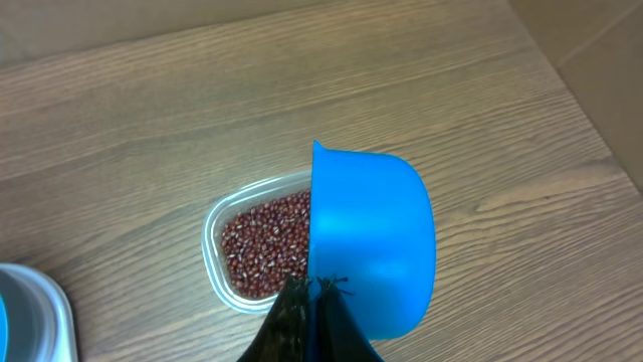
> For this image, determine the depth of the surface at (479, 40). I need it in millimetres. Return JSON.
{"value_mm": 524}
> For this image, determine the depth of the surface at (403, 305). I need it in millimetres. Return JSON.
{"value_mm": 93}
> For this image, determine the depth of the surface at (139, 323). I need it in millimetres. Return JSON.
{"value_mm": 336}
> For this image, determine the depth of the surface at (520, 119). I need it in millimetres. Return JSON.
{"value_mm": 481}
> For this image, determine the depth of the surface at (555, 55). I need it in millimetres. Return JSON.
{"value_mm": 520}
> For this image, determine the depth of the surface at (278, 237). I need it in millimetres. Return JSON.
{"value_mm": 334}
> What's the z-distance of the surface at (502, 58) from the camera in millimetres? Return JSON.
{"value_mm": 518}
